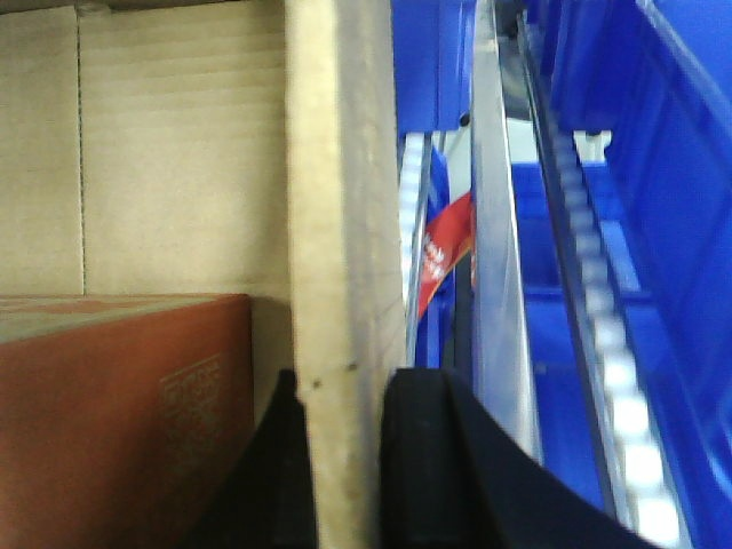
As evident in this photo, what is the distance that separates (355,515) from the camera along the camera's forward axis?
7.2 centimetres

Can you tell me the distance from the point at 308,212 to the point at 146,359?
9.9cm

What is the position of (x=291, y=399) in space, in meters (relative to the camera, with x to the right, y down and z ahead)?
(-0.012, 0.024, 0.095)

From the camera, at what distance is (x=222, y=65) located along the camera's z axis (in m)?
0.26

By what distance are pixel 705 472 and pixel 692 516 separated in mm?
29

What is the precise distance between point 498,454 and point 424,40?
21.06 inches

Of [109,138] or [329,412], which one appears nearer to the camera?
[329,412]

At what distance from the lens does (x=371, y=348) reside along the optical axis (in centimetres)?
8.5

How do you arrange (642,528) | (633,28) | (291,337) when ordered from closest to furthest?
(291,337) < (642,528) < (633,28)

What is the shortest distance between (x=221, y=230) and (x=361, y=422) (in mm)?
195

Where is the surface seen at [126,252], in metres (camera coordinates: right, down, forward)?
(-0.110, -0.002, 0.262)

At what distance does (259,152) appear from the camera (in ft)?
0.84

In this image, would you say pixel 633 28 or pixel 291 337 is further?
pixel 633 28

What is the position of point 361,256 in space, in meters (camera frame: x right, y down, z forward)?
(0.000, 0.000, 0.087)

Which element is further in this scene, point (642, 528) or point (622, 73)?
point (622, 73)

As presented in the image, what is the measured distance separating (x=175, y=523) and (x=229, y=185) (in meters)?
0.14

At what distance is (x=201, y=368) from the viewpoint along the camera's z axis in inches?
7.25

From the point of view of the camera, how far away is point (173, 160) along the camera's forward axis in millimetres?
255

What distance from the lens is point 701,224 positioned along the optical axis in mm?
377

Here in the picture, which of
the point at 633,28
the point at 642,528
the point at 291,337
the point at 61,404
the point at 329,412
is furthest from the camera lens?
the point at 633,28

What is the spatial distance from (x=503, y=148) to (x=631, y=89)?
0.436 feet

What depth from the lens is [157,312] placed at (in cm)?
15.7

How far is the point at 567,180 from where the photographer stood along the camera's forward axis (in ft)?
1.85
